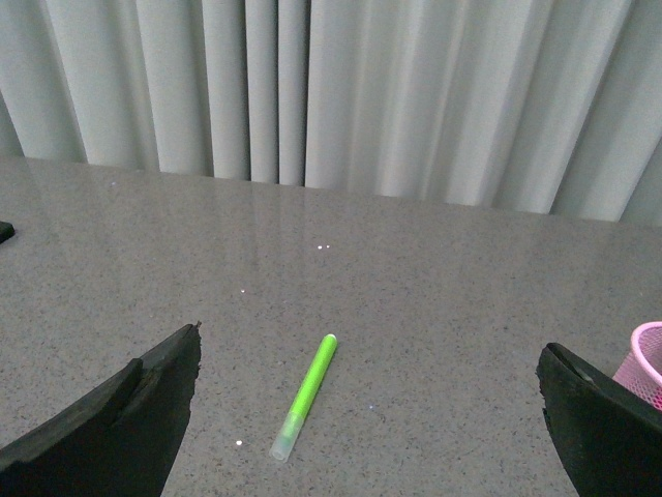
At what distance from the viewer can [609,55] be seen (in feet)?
1.882

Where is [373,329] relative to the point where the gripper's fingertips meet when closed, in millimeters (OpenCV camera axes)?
(37, 59, 338)

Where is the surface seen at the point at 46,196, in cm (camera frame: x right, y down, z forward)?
(-46.5, -9.5, 66.8)

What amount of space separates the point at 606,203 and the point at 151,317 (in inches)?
27.94

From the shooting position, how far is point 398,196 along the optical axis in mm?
722

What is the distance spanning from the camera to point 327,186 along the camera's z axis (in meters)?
0.732

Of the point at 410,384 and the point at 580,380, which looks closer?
the point at 580,380

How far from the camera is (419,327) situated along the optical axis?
444mm

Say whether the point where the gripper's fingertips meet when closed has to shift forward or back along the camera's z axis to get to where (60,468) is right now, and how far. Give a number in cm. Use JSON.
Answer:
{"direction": "back", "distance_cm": 4.3}

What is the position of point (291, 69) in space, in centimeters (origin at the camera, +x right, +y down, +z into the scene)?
(-6.0, -28.1, 62.8)

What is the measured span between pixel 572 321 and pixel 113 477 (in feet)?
1.648

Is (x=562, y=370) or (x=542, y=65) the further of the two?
(x=542, y=65)

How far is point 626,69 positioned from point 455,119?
0.802ft

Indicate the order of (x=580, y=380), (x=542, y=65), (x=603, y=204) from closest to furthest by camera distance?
(x=580, y=380) < (x=542, y=65) < (x=603, y=204)

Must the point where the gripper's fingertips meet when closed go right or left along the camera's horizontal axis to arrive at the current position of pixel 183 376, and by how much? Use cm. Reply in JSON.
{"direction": "left", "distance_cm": 4.1}

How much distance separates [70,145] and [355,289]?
0.650 m

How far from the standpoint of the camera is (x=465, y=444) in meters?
0.331

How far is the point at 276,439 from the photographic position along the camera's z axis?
1.064ft

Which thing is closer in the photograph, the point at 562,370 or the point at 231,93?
the point at 562,370

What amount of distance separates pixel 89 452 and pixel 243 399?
0.313 meters

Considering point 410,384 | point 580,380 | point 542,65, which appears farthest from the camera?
point 542,65

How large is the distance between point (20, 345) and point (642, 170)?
2.831ft

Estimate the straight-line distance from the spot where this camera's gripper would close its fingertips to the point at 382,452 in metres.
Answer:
0.260

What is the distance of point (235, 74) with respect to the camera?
65.5 centimetres

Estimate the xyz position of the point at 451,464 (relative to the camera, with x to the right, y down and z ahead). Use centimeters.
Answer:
(9.3, 16.2, 31.7)

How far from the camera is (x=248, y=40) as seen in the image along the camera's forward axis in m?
0.619

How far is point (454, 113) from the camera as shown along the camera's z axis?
0.655 meters
